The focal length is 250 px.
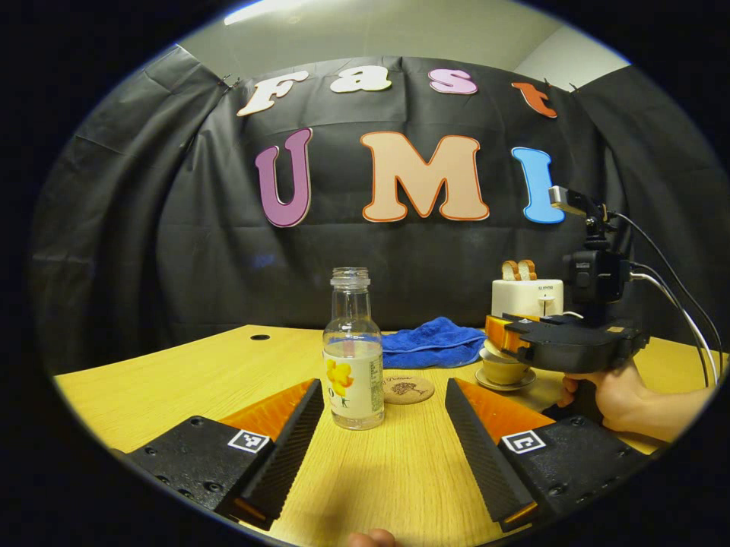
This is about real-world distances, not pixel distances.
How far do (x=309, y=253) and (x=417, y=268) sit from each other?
30.1 cm

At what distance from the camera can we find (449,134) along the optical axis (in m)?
0.561

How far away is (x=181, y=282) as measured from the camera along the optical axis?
685mm

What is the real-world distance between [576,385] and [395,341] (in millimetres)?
383

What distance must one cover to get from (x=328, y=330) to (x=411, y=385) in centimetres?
19.6

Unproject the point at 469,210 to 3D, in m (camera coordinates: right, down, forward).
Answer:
(0.270, -0.189, 0.574)

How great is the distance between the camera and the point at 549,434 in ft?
0.174

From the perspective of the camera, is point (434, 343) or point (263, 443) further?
point (434, 343)

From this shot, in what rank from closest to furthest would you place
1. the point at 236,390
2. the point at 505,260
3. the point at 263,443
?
the point at 263,443, the point at 236,390, the point at 505,260

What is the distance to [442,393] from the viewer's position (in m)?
0.297

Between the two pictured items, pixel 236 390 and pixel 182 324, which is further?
pixel 182 324

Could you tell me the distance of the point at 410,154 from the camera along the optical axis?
0.582m

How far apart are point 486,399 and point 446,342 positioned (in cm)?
34.5

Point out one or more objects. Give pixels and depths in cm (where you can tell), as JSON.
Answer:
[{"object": "teacup", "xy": [503, 371], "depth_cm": 25.6}, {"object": "worktop", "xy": [188, 376]}, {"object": "water bottle", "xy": [353, 357]}]

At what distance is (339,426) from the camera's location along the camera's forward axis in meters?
0.226

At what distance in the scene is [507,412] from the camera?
0.291 feet

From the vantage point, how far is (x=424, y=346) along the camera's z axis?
0.427 m

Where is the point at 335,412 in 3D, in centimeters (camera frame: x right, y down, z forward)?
(-3.5, 17.1, 22.4)
